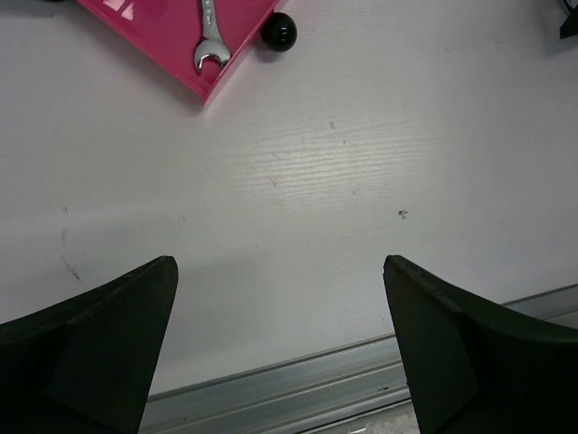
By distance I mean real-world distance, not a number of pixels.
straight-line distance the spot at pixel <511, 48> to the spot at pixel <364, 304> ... 0.312 m
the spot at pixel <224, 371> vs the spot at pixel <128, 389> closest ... The spot at pixel <128, 389>
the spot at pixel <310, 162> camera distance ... 0.338 m
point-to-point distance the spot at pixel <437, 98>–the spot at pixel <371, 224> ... 0.145 m
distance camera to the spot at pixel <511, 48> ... 0.382 m
